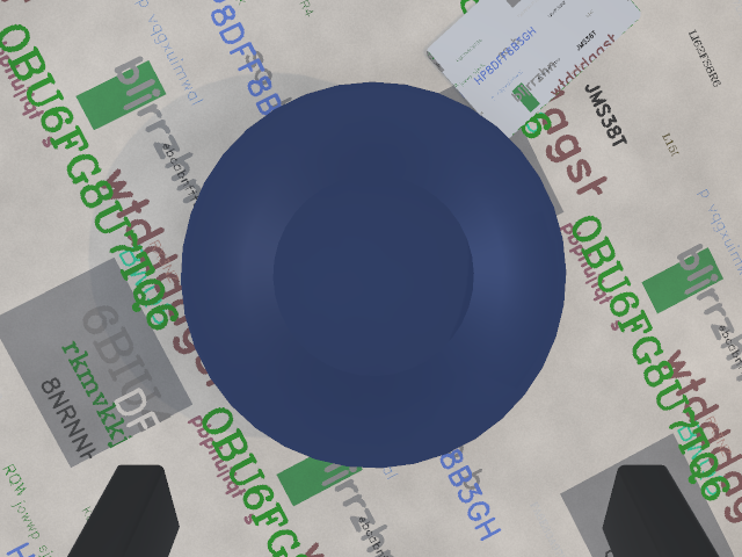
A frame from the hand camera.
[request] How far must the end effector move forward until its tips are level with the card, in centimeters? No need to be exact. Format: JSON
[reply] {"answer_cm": 18}
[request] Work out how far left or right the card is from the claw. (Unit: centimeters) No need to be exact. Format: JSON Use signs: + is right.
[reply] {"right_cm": 6}
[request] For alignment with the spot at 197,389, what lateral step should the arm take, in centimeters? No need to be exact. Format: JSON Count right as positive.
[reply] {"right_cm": -8}
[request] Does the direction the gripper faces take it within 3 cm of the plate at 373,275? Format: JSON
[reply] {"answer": true}
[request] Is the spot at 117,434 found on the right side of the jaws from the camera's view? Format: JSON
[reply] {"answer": false}
